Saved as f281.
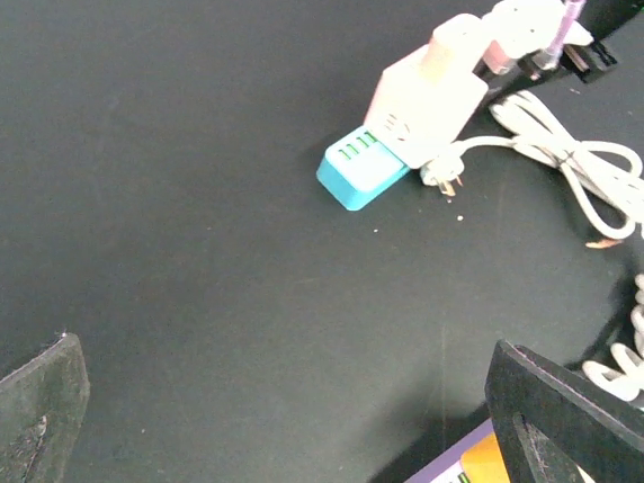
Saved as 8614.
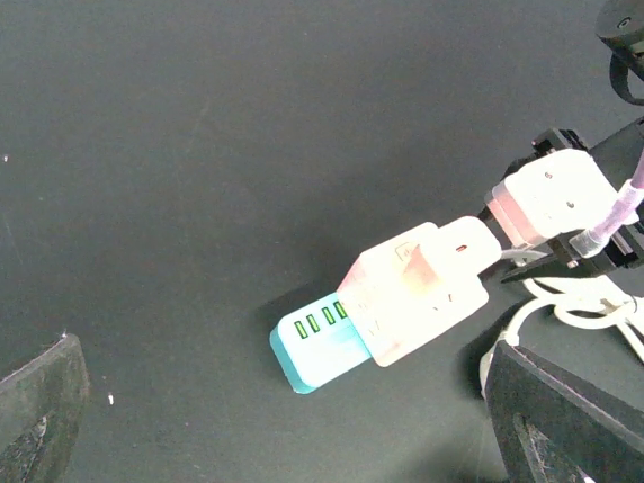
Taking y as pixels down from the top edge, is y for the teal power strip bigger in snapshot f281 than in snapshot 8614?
no
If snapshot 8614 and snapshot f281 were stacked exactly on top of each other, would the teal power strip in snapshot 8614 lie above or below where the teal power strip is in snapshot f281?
below
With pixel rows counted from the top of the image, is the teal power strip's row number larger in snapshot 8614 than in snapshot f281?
yes
